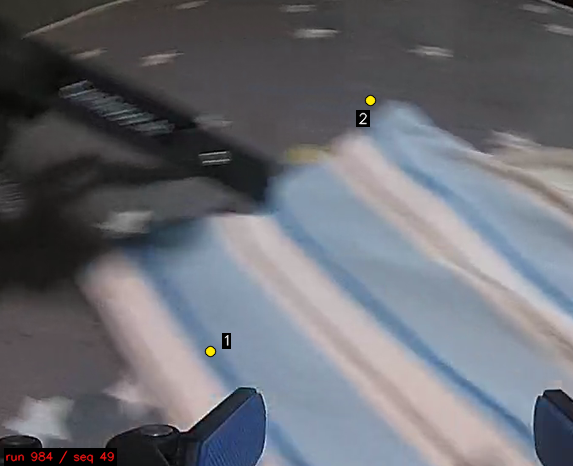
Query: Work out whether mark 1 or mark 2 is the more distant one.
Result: mark 2
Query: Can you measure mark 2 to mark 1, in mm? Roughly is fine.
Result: 219 mm
